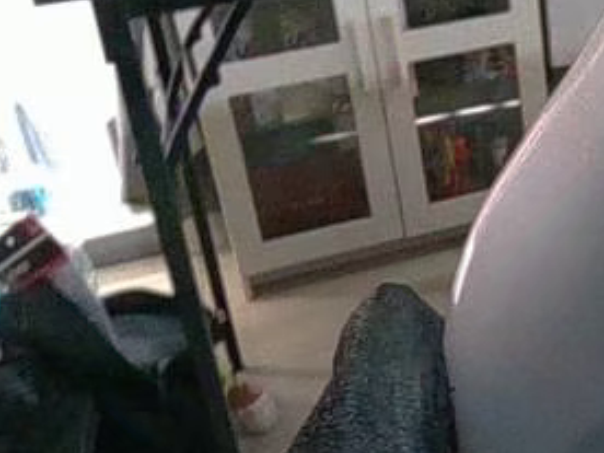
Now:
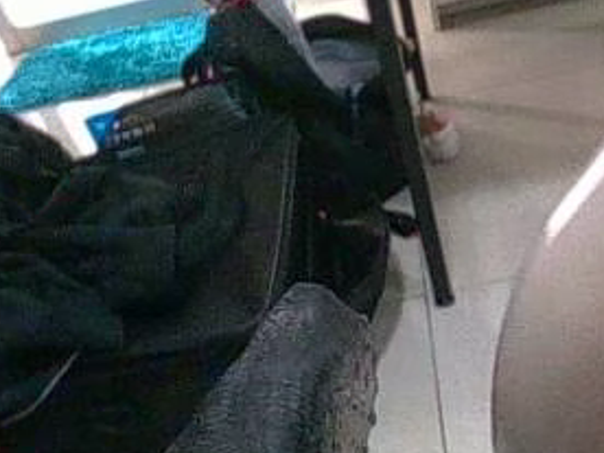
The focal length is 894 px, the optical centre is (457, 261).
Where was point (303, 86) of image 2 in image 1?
[104, 363]
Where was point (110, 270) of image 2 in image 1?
out of view
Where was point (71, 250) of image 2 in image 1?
out of view
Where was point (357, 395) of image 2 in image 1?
on the gripper
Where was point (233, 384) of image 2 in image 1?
on the gripper
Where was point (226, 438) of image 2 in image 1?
on the gripper
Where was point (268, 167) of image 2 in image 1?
out of view
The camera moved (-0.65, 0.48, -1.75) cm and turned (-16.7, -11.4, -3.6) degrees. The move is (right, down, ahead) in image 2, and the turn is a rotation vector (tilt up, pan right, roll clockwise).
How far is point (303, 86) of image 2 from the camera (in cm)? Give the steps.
Same point in image 1: (104, 363)
Lens distortion: small
Without the rotation = (104, 363) rotated by (16.7, 11.4, 3.6) degrees = (298, 85)
Parallax in x = 298 - 303 = -5 px, too small to triangulate
Estimated depth ≈ 113.6 cm
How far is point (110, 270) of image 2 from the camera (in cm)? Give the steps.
Same point in image 1: out of view, so can't triangulate
Estimated depth ≈ 84.0 cm
